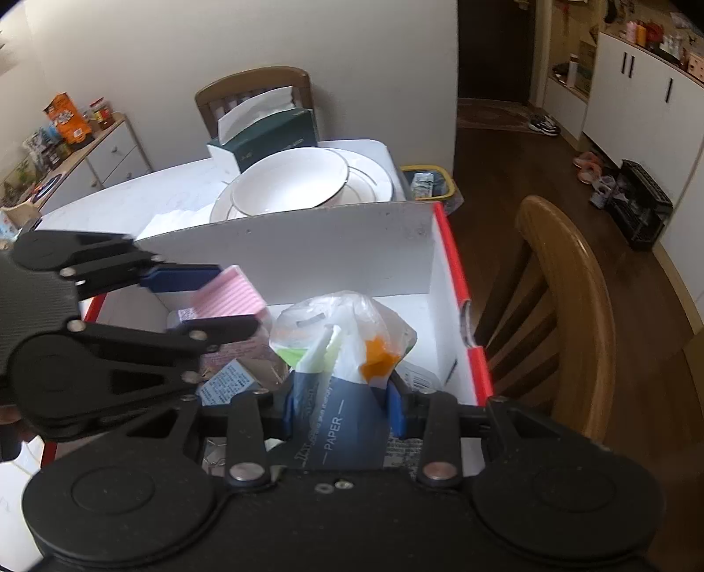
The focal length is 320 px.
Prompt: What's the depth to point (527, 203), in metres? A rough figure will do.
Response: Looks like 0.36 metres.

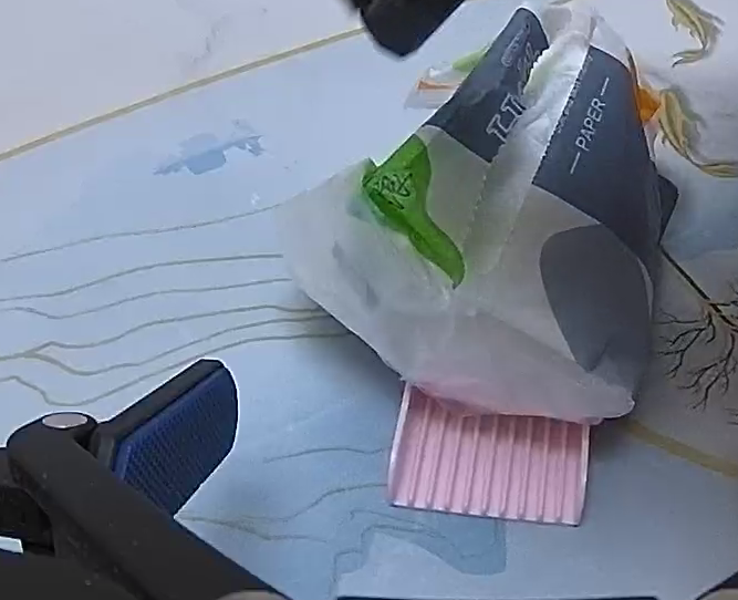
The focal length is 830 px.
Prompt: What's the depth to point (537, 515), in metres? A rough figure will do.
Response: Looks like 0.17 metres.

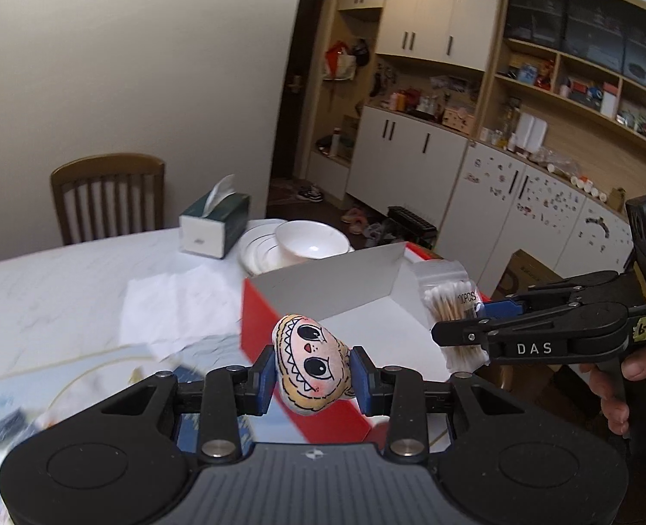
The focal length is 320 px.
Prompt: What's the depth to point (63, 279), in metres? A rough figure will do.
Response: Looks like 0.40 metres.

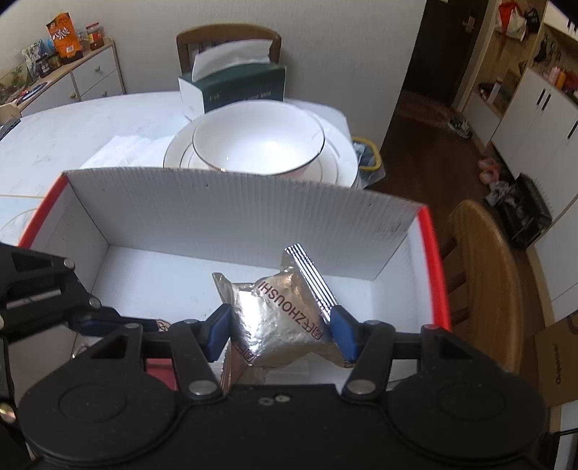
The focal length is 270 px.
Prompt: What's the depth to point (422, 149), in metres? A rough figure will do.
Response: Looks like 1.69 metres.

